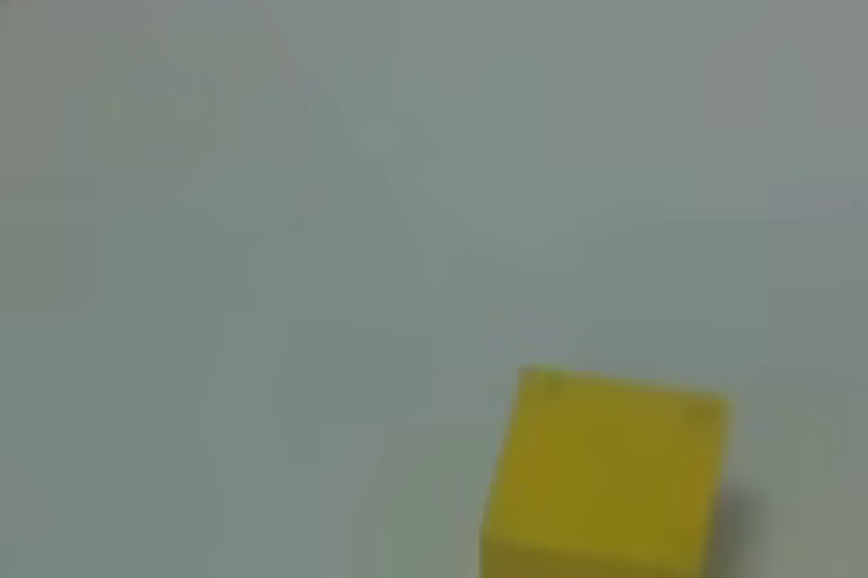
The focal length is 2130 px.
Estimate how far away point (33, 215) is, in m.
0.495
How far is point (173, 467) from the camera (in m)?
0.446
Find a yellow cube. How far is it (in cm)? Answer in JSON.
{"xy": [607, 485], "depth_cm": 39.3}
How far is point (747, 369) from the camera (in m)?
0.455
